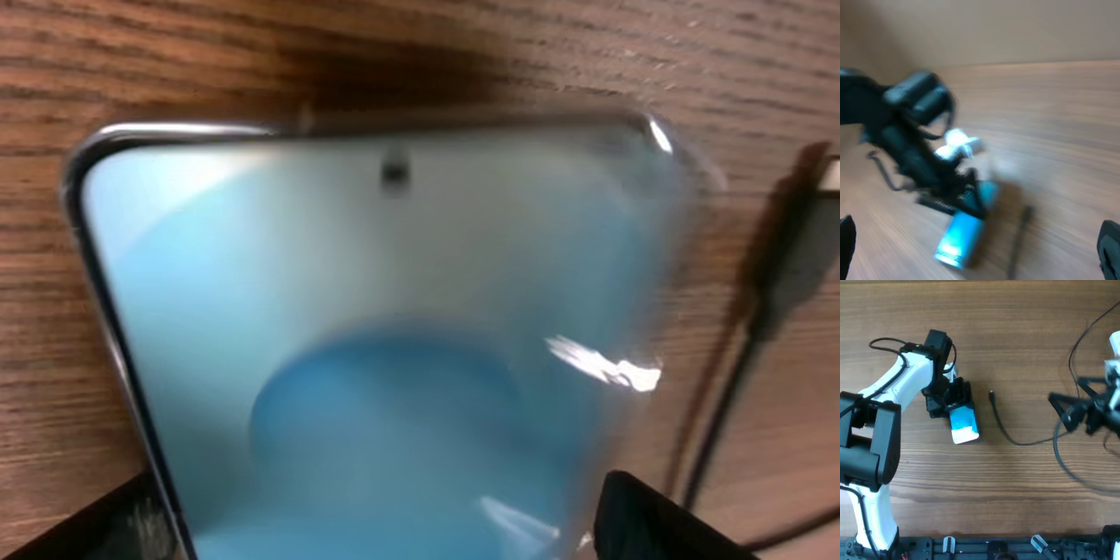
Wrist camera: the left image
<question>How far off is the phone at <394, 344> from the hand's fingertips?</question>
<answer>Approximately 0.033 meters</answer>
